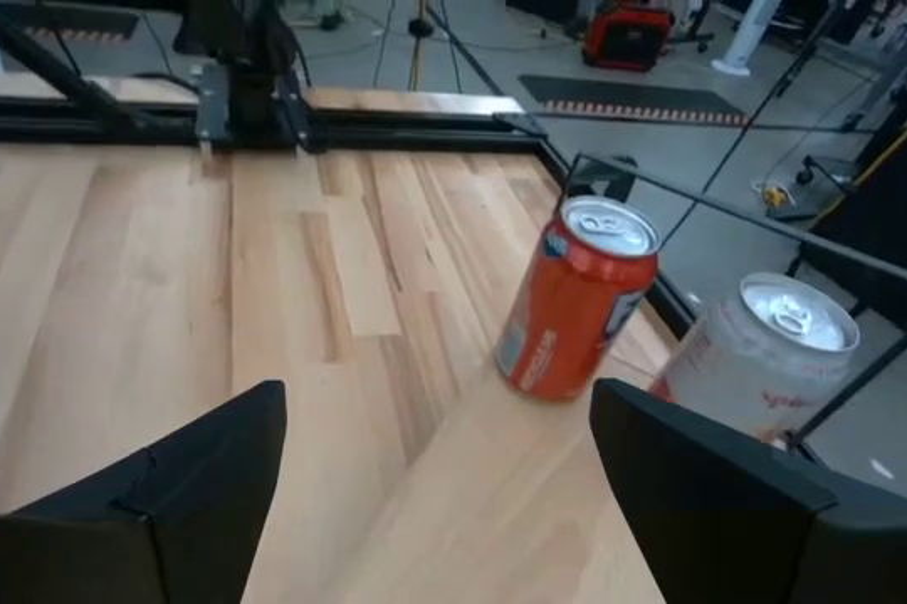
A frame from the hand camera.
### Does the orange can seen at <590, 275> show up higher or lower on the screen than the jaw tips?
higher

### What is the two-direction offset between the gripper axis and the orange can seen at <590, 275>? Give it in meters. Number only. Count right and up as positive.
(+0.092, -0.030)

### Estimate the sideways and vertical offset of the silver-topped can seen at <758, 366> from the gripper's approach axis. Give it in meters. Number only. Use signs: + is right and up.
(+0.159, -0.059)

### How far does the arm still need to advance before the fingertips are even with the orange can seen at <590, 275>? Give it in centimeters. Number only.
17.8

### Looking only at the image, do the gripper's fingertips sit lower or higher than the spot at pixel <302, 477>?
higher

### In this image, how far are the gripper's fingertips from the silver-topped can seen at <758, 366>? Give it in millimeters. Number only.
215

